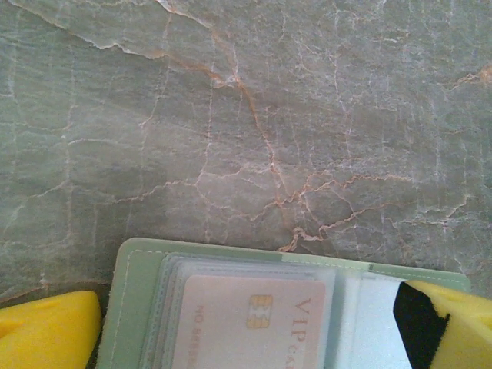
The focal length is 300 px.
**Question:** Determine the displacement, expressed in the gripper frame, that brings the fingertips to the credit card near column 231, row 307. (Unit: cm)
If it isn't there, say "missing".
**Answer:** 0.5 cm left; 0.8 cm down; 0.3 cm forward

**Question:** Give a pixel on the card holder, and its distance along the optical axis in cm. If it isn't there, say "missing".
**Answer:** column 134, row 307, 10.0 cm

